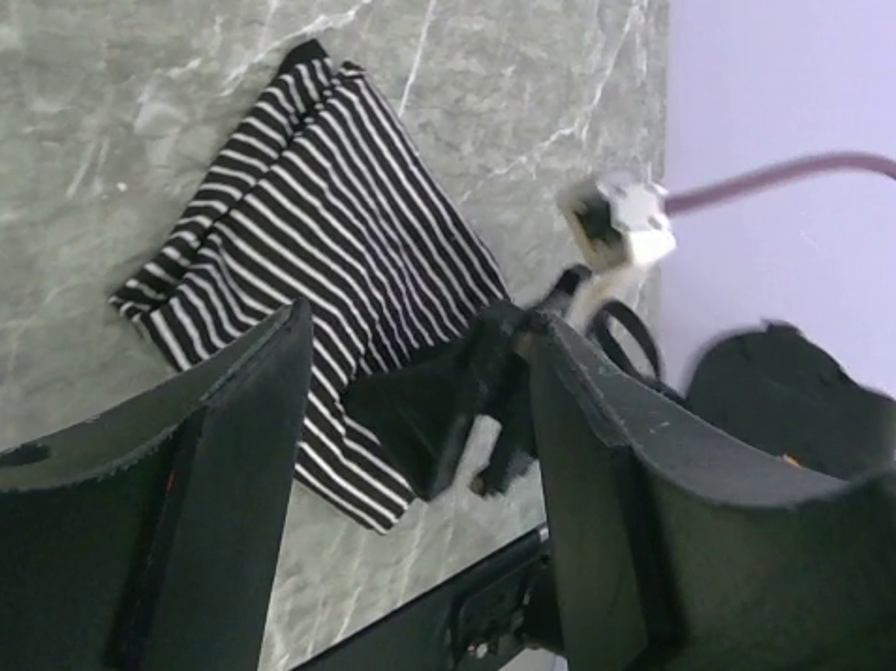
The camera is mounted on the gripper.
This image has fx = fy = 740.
left or right from the gripper to the striped cloth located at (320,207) = left
the striped cloth forward offset from the jaw tips along the tool axis (inches) = 6.5
